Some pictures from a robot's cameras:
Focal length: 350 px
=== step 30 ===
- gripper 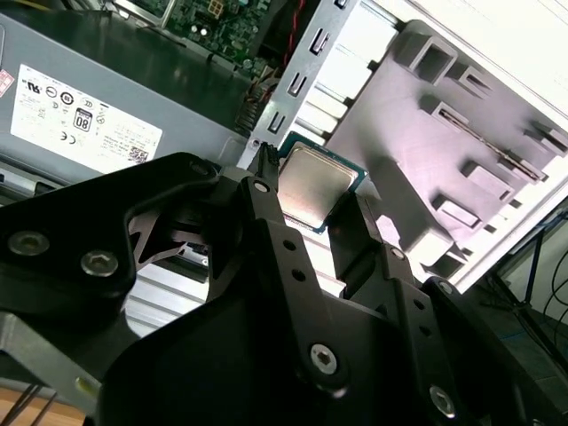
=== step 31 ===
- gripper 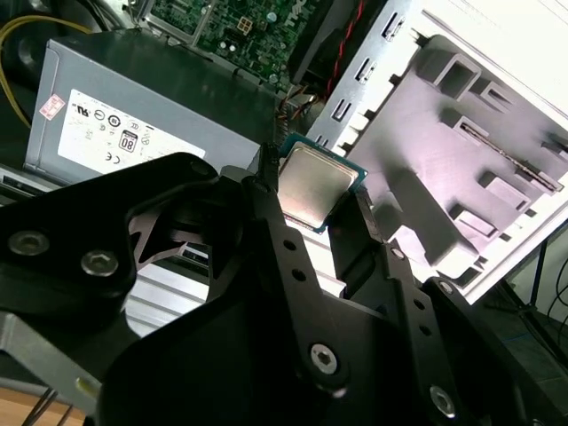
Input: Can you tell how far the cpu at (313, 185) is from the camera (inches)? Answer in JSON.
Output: {"answer_in": 6.0}
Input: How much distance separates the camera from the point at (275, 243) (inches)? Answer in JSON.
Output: {"answer_in": 3.4}
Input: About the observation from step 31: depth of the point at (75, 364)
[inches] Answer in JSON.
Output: {"answer_in": 2.3}
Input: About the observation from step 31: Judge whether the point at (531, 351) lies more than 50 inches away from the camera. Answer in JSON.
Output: {"answer": true}
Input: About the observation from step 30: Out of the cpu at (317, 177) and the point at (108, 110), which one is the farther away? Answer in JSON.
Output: {"answer": "point at (108, 110)"}
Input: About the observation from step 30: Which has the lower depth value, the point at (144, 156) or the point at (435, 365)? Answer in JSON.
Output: {"answer": "point at (435, 365)"}
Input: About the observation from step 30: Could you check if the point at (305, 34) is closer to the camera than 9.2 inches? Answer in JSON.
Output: {"answer": true}
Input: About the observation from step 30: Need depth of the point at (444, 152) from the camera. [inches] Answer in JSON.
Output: {"answer_in": 14.5}
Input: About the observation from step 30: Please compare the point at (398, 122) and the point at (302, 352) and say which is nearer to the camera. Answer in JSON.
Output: {"answer": "point at (302, 352)"}
